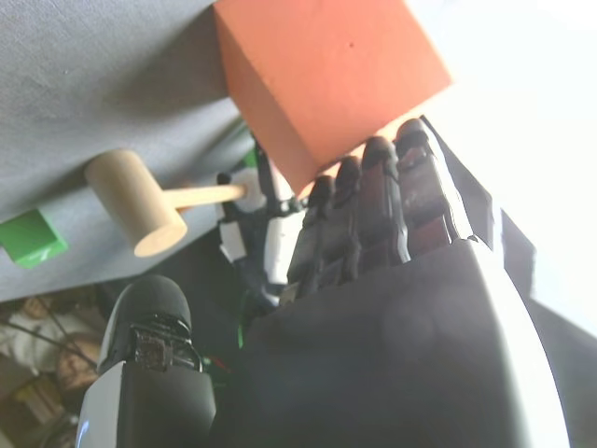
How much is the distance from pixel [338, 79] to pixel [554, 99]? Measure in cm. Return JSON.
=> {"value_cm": 42.2}
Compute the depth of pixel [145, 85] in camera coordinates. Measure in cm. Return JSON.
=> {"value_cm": 18.6}
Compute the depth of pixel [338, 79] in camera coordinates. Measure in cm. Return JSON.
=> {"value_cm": 16.9}
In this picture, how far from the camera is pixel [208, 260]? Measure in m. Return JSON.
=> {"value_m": 0.776}
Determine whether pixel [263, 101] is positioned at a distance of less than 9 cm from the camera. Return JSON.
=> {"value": false}
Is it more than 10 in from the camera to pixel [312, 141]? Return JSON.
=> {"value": false}
